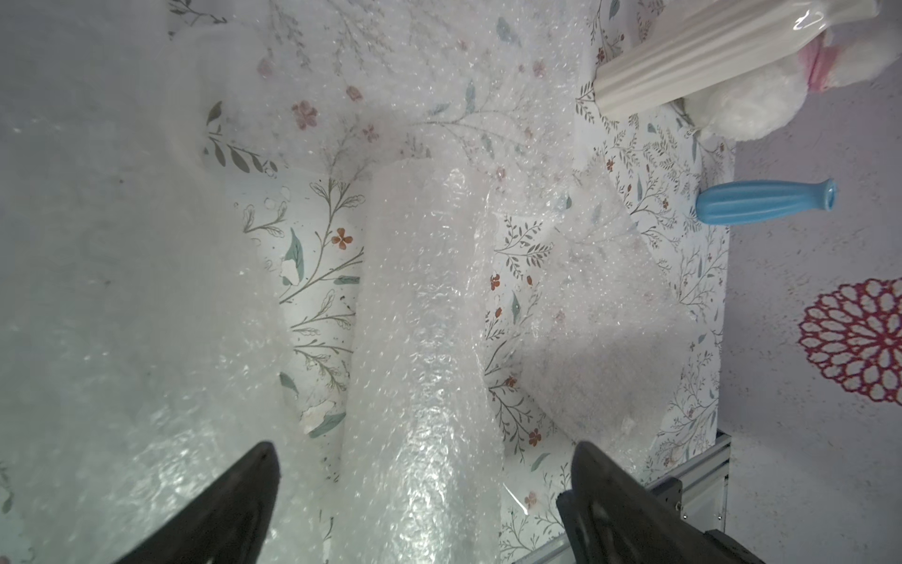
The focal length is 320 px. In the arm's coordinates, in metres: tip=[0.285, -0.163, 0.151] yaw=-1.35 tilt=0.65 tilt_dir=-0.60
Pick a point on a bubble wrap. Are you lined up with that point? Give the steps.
Bubble wrap: pixel (423, 341)
Going straight down, the gripper lands at: (329, 348)
Gap right in the picture ~ 0.038 m
Gap up in the picture ~ 0.013 m
Picture right, in the arm's axes = (cos(yaw), sin(yaw)) = (cos(-1.35), sin(-1.35)) = (0.219, -0.976)
Picture up, in the arm's axes = (-sin(yaw), cos(yaw)) = (0.976, 0.219)
Move = gap right * picture right + gap up * picture up = 0.038 * (0.219, -0.976) + 0.013 * (0.976, 0.219) = (0.021, -0.034) m
New position = tip + move = (0.285, -0.163) + (0.021, -0.034) = (0.306, -0.197) m
Distance to move = sqrt(0.021**2 + (-0.034)**2) = 0.040 m
Lined up (within 0.02 m)? 0.040 >= 0.02, so no
